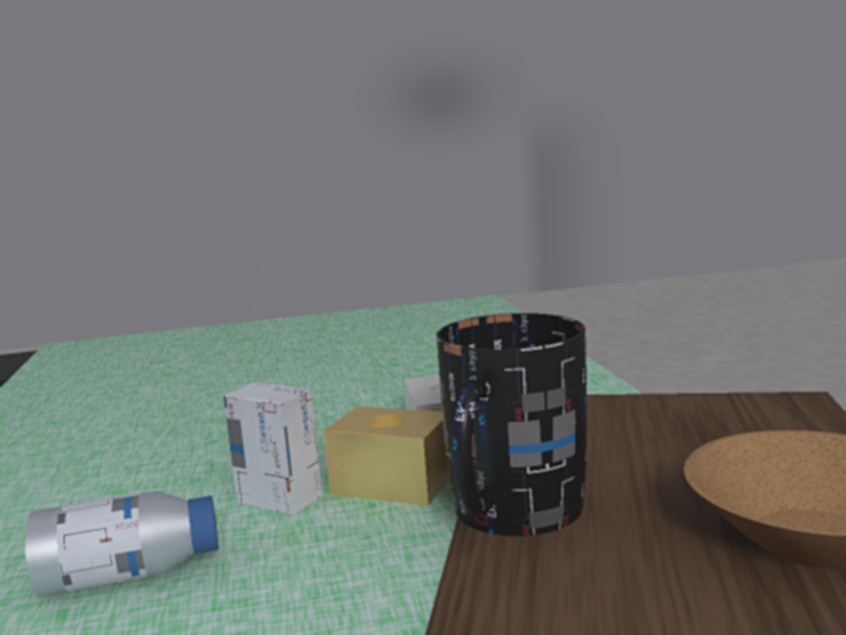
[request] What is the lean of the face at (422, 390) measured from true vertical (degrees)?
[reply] 89
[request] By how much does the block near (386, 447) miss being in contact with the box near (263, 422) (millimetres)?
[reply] 6
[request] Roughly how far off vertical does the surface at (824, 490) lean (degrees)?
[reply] 47
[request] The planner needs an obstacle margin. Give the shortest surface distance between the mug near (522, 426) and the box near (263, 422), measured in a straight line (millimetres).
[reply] 86
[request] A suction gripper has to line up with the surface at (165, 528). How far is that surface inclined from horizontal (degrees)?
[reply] 65
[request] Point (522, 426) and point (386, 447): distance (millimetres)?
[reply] 107
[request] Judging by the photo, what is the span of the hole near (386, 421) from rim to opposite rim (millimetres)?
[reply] 24
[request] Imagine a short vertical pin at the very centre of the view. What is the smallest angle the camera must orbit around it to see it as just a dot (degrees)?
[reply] 77
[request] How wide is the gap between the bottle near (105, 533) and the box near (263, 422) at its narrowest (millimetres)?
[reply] 49
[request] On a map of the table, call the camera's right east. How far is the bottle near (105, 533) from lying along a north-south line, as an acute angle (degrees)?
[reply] 76
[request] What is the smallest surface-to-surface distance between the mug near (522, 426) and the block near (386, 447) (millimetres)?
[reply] 14
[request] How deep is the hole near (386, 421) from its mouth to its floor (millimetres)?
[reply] 5
